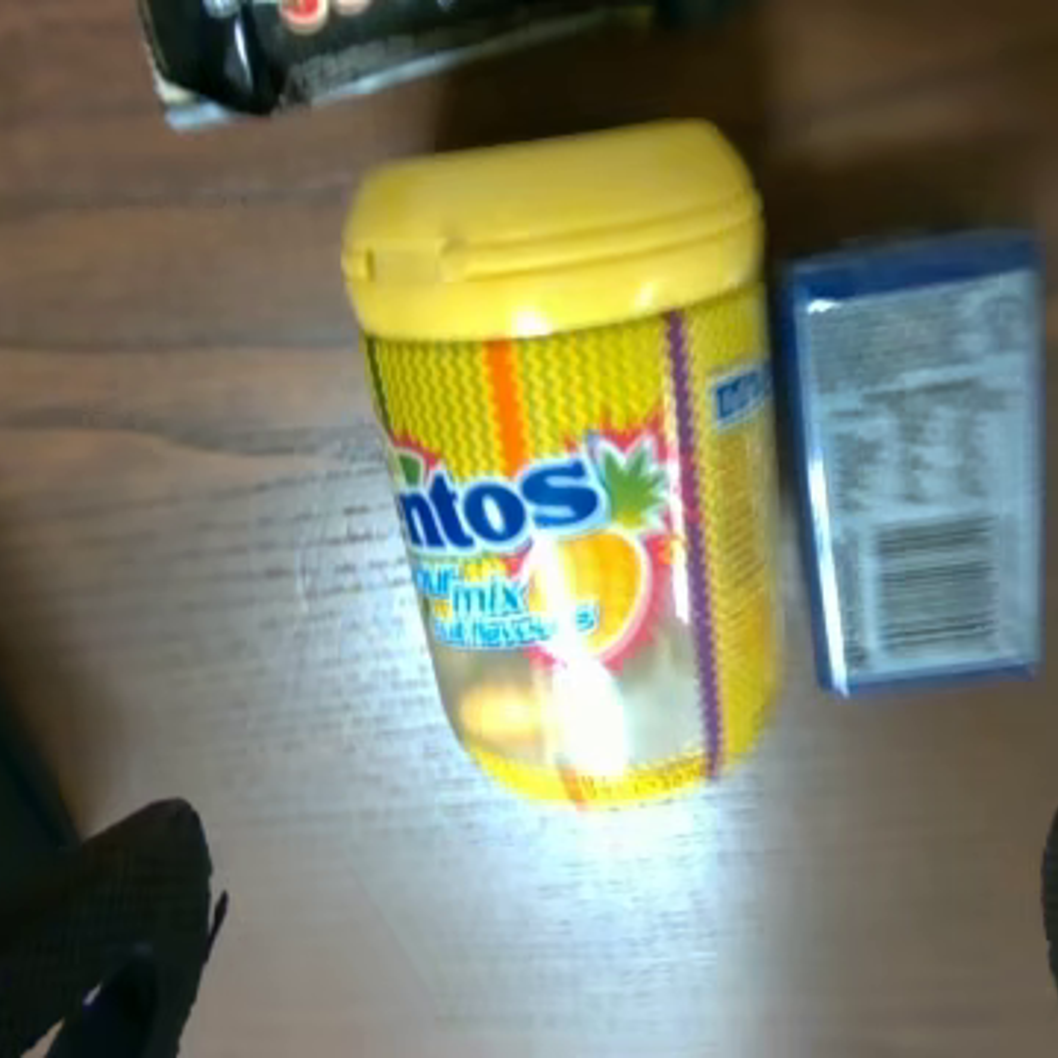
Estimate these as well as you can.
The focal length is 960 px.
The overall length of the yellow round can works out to 89 mm.
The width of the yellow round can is 51 mm.
